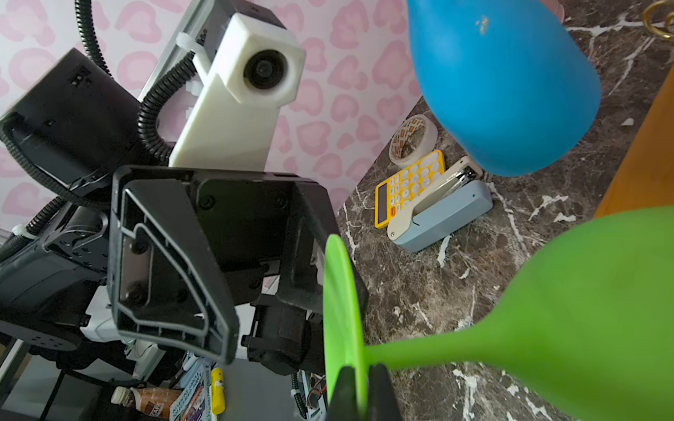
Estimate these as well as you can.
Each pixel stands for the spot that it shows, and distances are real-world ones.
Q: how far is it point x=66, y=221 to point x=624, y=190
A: around 18.1 inches
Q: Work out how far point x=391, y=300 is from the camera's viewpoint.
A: around 20.4 inches
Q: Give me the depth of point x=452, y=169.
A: around 18.5 inches
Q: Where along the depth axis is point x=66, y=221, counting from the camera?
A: around 11.1 inches
